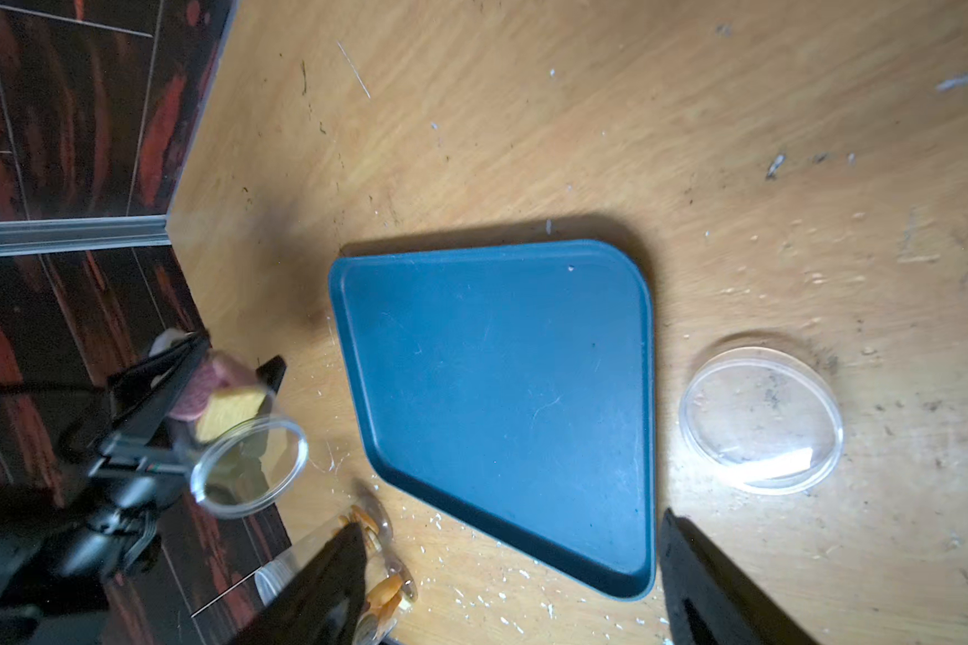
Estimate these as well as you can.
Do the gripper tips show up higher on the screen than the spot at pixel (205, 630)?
Yes.
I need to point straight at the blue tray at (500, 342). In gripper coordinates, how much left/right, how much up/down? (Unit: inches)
0.3 in left, then 1.4 in down.
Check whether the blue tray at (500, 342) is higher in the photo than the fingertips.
Yes.
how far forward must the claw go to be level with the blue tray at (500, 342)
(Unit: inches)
6.6 in.
